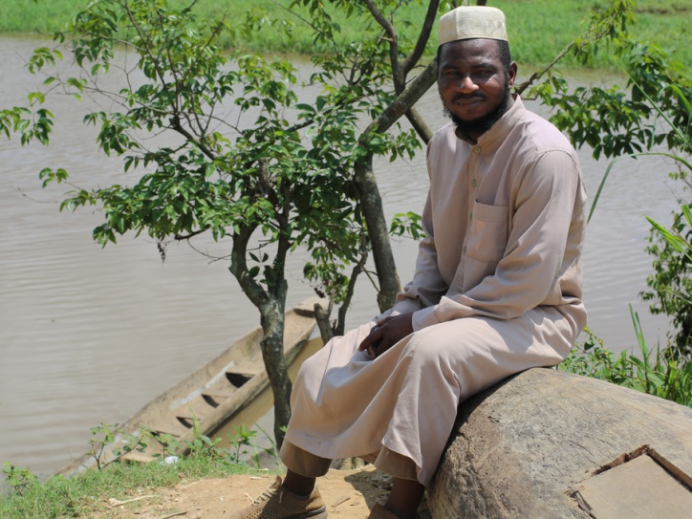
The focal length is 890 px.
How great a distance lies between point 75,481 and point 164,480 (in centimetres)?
37

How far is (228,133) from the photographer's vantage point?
41.2 feet

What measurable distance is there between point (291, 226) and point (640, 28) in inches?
671

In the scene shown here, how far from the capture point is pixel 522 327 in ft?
8.50

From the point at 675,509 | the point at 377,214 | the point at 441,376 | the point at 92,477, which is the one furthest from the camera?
the point at 377,214

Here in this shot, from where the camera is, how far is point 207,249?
888cm

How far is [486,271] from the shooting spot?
8.84ft

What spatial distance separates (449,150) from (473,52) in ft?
1.21

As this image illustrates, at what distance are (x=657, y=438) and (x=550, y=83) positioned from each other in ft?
10.2

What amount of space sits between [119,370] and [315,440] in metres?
4.74

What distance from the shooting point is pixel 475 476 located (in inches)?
92.1

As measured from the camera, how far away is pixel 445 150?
2.92 m

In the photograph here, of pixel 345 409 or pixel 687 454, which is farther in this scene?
pixel 345 409

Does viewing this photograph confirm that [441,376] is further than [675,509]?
Yes

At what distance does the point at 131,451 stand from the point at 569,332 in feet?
8.18

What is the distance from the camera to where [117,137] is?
4495 millimetres

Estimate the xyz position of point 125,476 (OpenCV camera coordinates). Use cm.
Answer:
(-91, 90, 369)

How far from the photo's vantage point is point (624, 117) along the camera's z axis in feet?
15.1

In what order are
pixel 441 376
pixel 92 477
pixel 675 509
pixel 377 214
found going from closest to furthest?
1. pixel 675 509
2. pixel 441 376
3. pixel 92 477
4. pixel 377 214

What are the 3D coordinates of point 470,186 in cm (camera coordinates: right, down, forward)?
(39, -23, 282)

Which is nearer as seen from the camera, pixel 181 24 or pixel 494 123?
pixel 494 123

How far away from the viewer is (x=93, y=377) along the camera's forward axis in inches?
276

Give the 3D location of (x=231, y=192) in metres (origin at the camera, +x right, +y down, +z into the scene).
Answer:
(-0.57, -0.33, 4.44)
